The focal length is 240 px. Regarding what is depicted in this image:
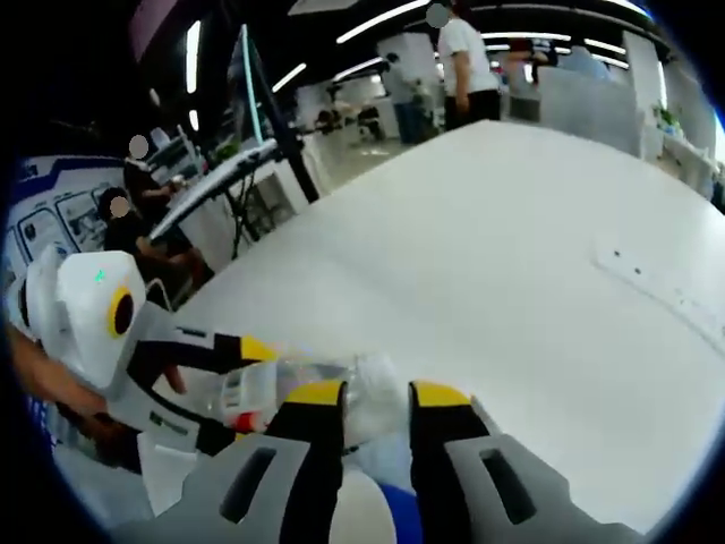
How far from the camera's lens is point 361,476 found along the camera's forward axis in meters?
0.111

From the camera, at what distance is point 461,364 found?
0.507ft

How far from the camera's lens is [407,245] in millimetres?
267

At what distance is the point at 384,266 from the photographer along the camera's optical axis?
0.252m

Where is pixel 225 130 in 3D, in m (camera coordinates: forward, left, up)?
(3.585, 3.069, 3.017)

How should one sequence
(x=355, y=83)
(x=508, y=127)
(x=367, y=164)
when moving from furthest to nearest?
(x=355, y=83) → (x=367, y=164) → (x=508, y=127)

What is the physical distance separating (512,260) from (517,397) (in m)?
0.133

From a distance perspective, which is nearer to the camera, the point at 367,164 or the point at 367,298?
the point at 367,298

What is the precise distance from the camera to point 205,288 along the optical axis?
0.349m

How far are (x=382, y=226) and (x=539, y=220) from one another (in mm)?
203

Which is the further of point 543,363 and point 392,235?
point 392,235

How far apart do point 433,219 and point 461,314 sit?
147 millimetres

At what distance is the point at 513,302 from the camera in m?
0.175

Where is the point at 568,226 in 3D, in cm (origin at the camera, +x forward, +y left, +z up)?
(21.1, -23.0, 6.0)

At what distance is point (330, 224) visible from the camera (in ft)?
1.163

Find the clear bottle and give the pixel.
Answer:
(329, 375)

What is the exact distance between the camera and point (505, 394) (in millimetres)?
128

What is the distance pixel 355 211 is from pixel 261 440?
1.130 feet
